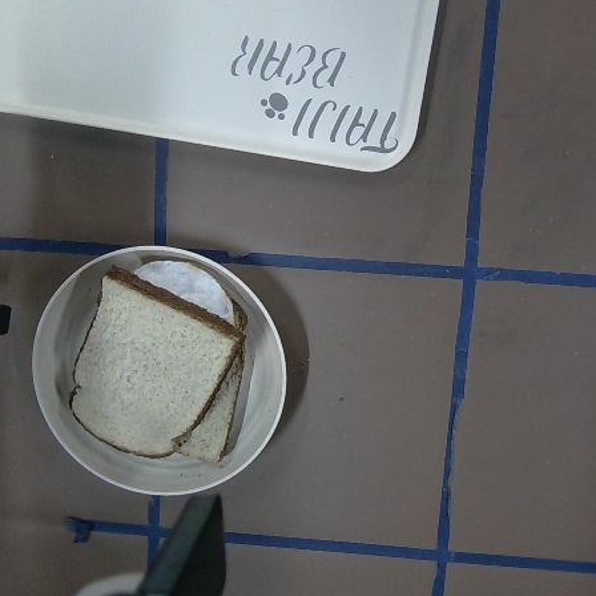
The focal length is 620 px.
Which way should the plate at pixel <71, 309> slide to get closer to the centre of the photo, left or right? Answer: right
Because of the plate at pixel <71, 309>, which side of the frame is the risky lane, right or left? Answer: left
